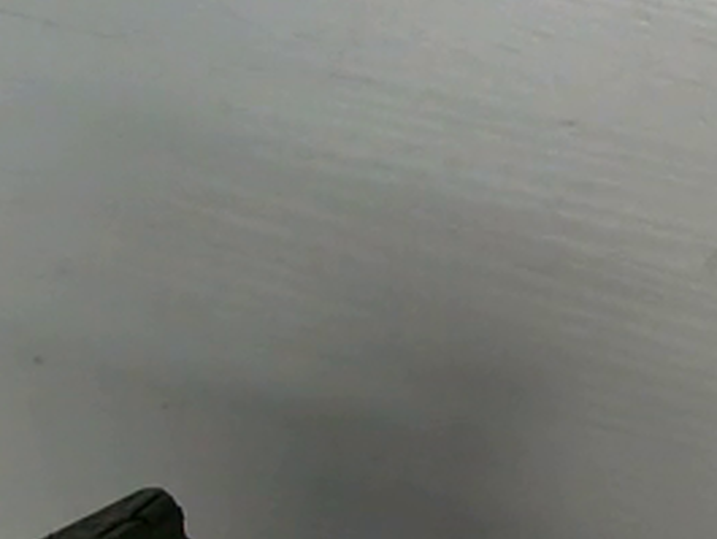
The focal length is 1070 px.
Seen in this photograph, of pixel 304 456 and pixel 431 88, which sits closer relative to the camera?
pixel 431 88

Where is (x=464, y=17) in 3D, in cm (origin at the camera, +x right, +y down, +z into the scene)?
(2.5, -5.7, 25.2)

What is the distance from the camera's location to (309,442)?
279mm

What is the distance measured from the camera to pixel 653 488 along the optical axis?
0.269 metres

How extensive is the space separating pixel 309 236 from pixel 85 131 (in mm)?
58

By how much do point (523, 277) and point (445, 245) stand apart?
0.021 meters

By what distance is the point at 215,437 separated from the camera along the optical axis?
0.282m

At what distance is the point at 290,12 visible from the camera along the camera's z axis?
0.257m

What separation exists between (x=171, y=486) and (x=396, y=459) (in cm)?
6.0

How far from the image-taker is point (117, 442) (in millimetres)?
286

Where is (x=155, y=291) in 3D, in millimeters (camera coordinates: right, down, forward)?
(-50, 6, 276)

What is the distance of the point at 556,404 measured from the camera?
0.880 feet

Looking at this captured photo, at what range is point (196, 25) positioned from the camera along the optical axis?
0.261 metres

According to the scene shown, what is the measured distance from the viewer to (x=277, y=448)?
280mm

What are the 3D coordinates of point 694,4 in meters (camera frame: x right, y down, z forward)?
(0.077, -0.061, 0.244)

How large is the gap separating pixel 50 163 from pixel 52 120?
10 millimetres

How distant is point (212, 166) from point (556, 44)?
0.087 m

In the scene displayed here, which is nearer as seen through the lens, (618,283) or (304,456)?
(618,283)

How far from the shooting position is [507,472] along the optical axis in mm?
274

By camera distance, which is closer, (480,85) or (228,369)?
(480,85)
